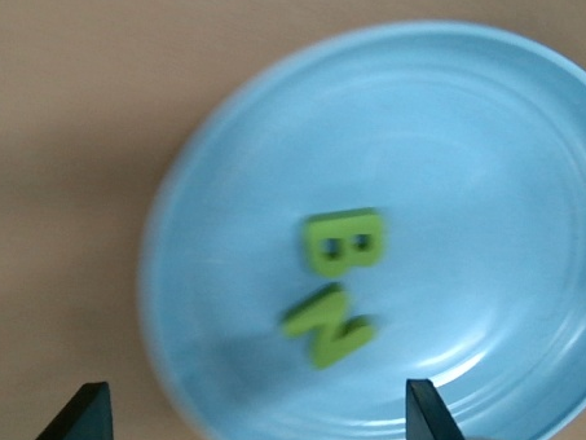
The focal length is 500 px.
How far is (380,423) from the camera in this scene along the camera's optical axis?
227 mm

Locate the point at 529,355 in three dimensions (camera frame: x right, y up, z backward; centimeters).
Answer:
(10.4, -5.9, -22.0)

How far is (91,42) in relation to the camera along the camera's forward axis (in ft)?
0.560

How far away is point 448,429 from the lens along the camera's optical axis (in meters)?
0.118

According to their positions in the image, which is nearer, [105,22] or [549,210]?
[105,22]

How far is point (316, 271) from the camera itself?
197mm

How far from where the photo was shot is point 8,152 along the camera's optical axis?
0.592 ft

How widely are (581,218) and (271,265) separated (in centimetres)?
12.6

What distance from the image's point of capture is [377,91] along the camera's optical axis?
0.180 m

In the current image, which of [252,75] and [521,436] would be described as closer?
[252,75]

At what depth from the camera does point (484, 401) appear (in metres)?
0.225

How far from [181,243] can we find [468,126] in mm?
116

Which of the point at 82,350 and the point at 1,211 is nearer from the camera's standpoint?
the point at 1,211

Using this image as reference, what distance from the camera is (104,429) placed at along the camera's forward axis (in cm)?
14.4

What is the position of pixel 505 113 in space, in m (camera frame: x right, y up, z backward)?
(0.079, 0.040, -0.185)

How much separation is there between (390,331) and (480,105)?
99 millimetres

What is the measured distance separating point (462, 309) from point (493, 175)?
59 millimetres

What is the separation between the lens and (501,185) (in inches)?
7.69

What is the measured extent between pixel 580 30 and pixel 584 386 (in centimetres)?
14.4

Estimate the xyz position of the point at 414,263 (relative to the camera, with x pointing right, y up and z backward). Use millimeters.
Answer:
(50, -18, -205)

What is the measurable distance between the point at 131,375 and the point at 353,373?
0.316 feet
